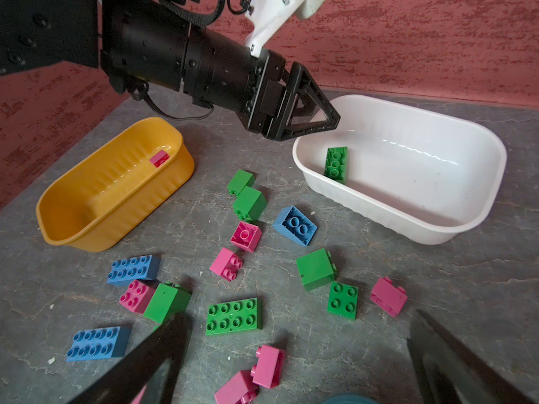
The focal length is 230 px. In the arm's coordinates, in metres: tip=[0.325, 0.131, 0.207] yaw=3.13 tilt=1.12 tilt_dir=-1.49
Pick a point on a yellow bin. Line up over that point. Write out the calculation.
Yellow bin: pixel (116, 213)
Spot straight below the gripper: (328, 356)
Error right in the picture: about -0.304 m
Error up in the picture: about 0.176 m
Picture right, in the arm's axes = (cos(yaw), sin(yaw)) = (cos(3.13), sin(3.13)) = (-1.000, 0.012)
Picture up, in the arm's axes = (-sin(yaw), cos(yaw)) = (-0.012, -1.000)
Move = error right * picture right + error up * picture up = -0.304 * (-1.000, 0.012) + 0.176 * (-0.012, -1.000) = (0.302, -0.180) m
New position = tip + move = (0.325, 0.131) + (0.302, -0.180) = (0.627, -0.049) m
Distance to move = sqrt(0.302^2 + (-0.180)^2) = 0.352 m
Lined up before moving (within 0.02 m)? 0.352 >= 0.02, so no
